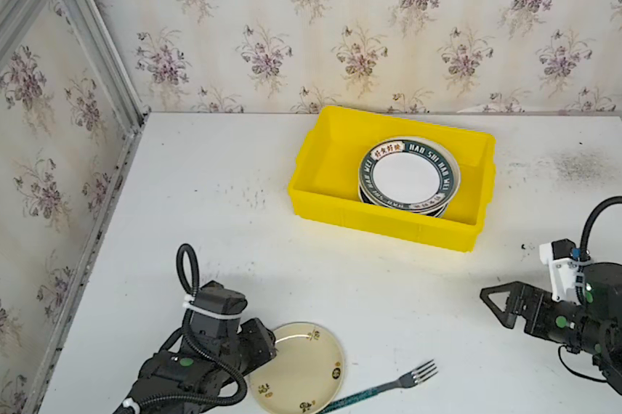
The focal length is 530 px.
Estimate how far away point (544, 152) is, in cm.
118.3
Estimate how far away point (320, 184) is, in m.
1.109
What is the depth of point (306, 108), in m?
1.262
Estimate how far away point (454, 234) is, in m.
0.962
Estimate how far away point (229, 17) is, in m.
1.126
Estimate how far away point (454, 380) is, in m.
0.850
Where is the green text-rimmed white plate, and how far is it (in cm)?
(421, 176), 105.1 cm
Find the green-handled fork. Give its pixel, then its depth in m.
(426, 369), 0.847 m
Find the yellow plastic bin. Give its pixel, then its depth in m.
(323, 186), 1.119 m
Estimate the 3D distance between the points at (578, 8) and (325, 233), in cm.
69.6
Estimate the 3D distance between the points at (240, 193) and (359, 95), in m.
0.365
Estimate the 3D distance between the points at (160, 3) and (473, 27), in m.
0.656
